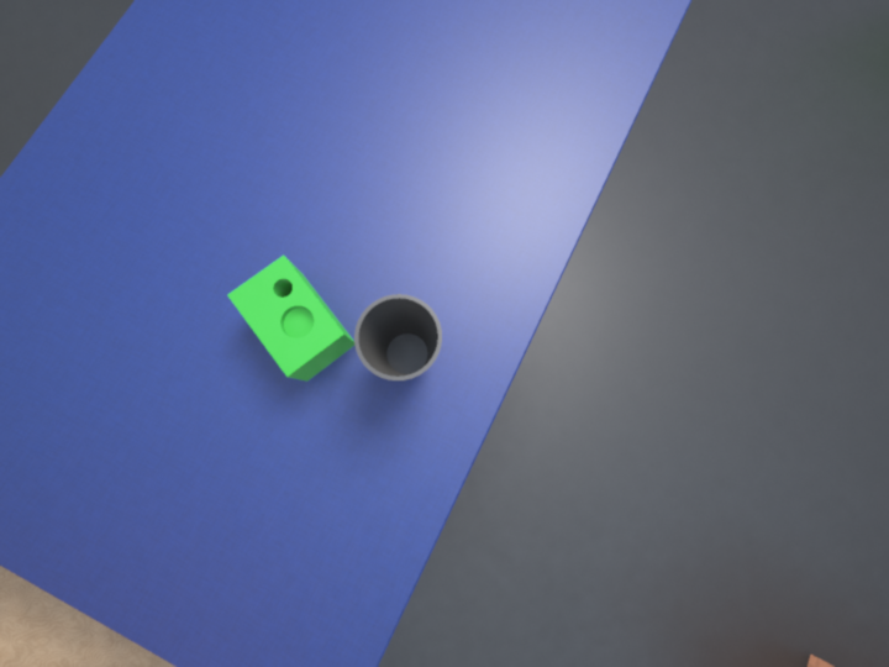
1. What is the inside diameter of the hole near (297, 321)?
29 mm
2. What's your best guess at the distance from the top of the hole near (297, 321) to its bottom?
8 mm
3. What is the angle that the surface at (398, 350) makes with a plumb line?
90°
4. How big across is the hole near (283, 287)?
17 mm
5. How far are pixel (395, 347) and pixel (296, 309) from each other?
99 mm
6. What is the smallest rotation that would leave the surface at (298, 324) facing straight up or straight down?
0°
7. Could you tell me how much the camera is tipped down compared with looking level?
80°
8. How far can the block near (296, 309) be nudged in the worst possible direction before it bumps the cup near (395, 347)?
24 mm
